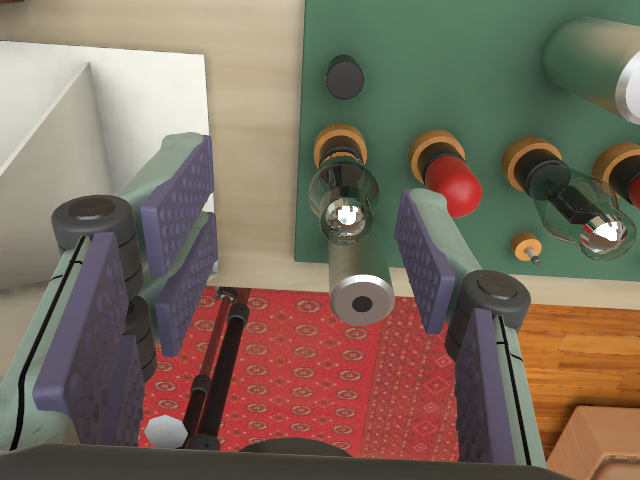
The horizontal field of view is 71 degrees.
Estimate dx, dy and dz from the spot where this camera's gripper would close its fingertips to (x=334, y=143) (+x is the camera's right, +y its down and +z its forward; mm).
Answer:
(14, -66, 183)

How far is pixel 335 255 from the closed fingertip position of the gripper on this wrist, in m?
0.200

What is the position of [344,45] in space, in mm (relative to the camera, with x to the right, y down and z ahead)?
(17, -135, 313)

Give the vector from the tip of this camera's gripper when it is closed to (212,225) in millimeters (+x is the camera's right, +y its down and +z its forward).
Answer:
(-31, -3, 13)

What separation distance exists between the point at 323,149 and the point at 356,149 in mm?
24

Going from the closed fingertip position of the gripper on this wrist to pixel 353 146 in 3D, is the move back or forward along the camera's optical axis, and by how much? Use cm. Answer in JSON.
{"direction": "forward", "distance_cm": 18.3}

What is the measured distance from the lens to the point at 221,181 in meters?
0.376

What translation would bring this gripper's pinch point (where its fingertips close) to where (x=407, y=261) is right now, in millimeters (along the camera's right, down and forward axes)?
(30, 8, 0)

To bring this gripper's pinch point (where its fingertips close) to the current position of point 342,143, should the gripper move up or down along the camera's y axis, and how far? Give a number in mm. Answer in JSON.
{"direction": "up", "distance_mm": 65}

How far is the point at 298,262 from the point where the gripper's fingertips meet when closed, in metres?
0.286

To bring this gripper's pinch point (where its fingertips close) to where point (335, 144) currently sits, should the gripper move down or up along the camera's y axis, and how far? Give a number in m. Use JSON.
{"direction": "up", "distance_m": 0.065}

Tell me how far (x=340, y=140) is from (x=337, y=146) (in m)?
0.012

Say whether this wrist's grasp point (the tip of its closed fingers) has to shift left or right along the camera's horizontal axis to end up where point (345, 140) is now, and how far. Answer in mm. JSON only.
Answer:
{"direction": "right", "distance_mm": 22}

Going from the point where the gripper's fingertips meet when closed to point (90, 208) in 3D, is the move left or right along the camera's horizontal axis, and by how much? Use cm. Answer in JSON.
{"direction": "left", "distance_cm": 4.1}

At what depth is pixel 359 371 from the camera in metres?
1.620

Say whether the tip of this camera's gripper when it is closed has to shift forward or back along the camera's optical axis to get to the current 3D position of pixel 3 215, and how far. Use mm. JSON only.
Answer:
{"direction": "forward", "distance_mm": 110}

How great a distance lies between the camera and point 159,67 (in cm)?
32.6

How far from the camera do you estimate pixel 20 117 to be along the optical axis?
346 mm

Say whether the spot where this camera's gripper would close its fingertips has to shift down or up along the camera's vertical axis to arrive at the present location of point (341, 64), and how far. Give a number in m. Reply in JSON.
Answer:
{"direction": "up", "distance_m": 0.111}
